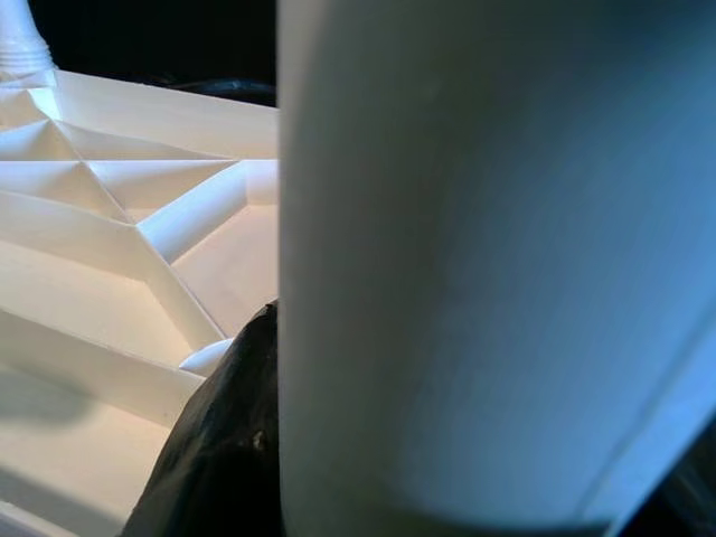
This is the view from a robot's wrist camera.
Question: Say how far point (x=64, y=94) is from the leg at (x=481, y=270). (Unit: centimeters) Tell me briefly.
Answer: The real-world distance between point (x=64, y=94) and the leg at (x=481, y=270) is approximately 38.4 cm.

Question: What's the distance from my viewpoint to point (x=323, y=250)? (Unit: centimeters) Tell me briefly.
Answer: The estimated depth of point (x=323, y=250) from the camera is 5.3 cm.

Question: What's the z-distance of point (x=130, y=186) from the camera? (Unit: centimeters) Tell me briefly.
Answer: The estimated depth of point (x=130, y=186) from the camera is 21.1 cm.

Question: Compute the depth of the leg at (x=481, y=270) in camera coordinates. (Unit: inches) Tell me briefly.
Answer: The camera sees the leg at (x=481, y=270) at a depth of 2.1 in.

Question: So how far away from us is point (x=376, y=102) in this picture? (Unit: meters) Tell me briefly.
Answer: Seen from the camera, point (x=376, y=102) lies at a depth of 0.048 m.

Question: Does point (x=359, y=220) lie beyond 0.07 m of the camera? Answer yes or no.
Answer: No

